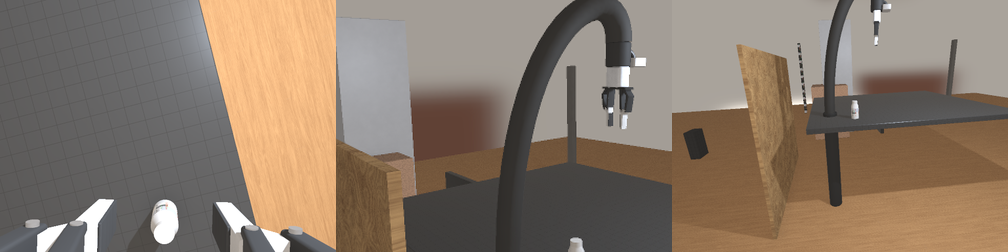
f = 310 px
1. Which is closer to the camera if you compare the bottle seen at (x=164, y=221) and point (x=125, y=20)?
the bottle seen at (x=164, y=221)
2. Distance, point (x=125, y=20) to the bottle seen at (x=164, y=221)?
34.1 cm
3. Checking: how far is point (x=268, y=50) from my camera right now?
118.5 cm
